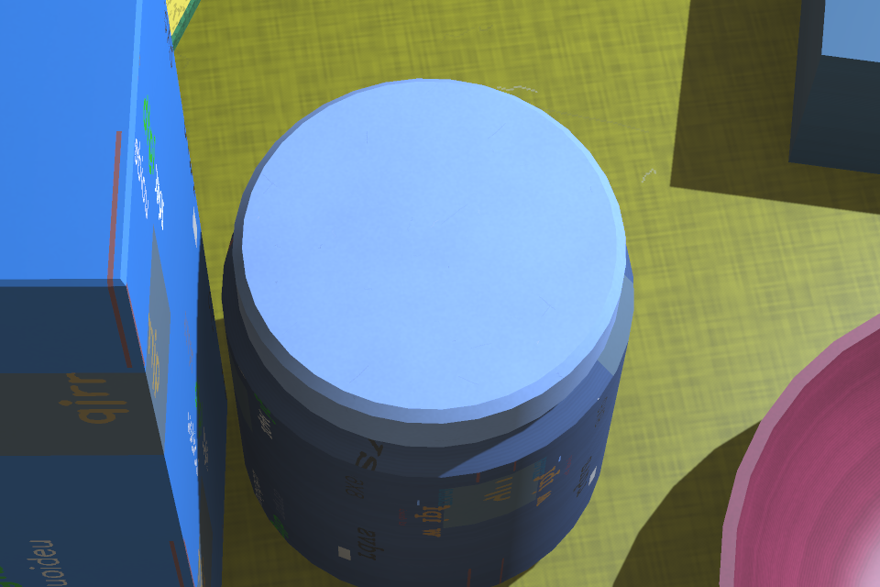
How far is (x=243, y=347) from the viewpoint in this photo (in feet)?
1.442

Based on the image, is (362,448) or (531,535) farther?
(531,535)

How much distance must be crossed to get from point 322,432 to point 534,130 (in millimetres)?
74

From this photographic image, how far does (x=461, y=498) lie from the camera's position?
1.446ft

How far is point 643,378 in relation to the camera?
20.60 inches

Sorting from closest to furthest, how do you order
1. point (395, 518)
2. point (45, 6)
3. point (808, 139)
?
point (45, 6) < point (395, 518) < point (808, 139)

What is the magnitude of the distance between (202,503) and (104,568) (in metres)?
0.034

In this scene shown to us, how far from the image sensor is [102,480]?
1.241 ft

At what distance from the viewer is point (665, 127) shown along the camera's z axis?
55.6 centimetres

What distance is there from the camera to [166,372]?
373 millimetres

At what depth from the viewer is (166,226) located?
1.228ft

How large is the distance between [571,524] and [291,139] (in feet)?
0.375

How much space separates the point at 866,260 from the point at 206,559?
7.26 inches

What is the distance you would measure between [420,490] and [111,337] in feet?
0.390

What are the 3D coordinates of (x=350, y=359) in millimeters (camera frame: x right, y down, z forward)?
(-17, 12, 419)

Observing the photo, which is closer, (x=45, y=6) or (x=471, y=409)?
(x=45, y=6)

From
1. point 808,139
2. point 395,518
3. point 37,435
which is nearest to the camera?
point 37,435

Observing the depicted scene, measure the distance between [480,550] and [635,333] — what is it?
0.274ft

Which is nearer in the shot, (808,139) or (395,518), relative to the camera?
(395,518)

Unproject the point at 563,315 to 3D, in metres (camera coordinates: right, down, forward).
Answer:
(0.024, 0.004, 0.424)

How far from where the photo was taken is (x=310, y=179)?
437 mm

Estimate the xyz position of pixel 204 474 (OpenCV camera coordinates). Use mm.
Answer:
(-48, 37, 452)

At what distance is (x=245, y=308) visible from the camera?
42.6 cm
